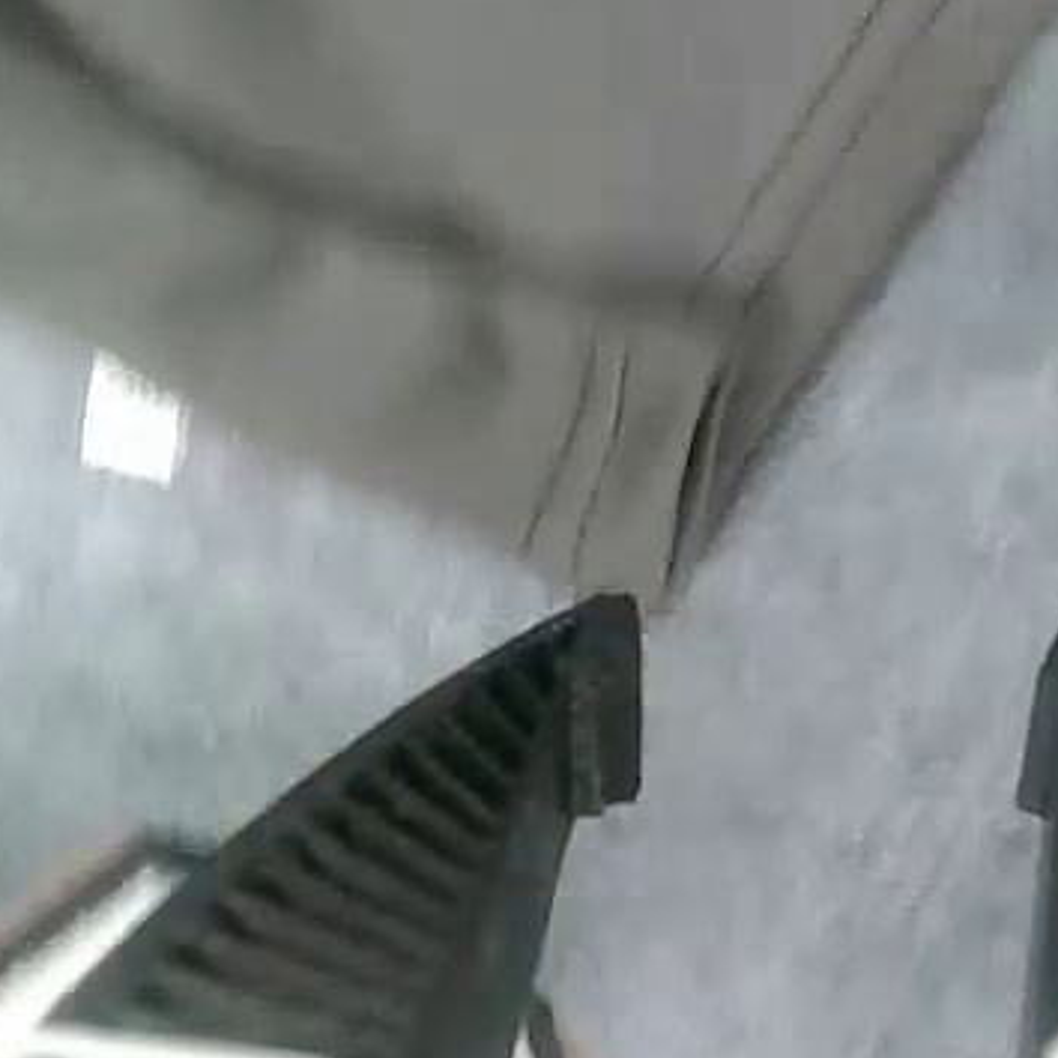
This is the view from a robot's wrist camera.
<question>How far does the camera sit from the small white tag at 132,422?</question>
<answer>It's 19.6 centimetres away.</answer>
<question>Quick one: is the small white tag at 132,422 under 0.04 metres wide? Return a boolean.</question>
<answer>true</answer>
